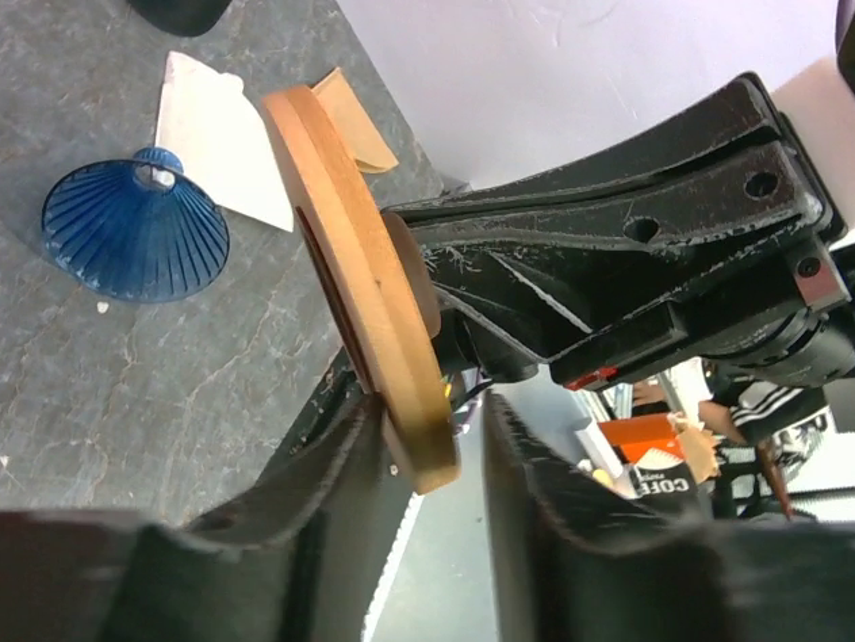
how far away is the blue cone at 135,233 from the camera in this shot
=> The camera is 367 millimeters from the blue cone at 135,233.
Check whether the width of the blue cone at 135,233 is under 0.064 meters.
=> nope
